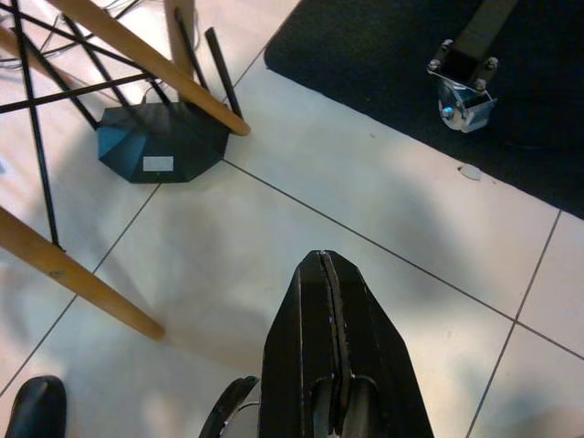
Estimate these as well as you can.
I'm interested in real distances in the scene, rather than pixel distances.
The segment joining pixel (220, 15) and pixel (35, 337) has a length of 70 centimetres.
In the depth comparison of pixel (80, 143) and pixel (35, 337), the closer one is pixel (35, 337).
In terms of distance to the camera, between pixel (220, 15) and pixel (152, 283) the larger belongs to pixel (220, 15).
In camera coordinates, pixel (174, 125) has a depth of 67 centimetres.
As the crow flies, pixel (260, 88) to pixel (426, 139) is 33 centimetres.
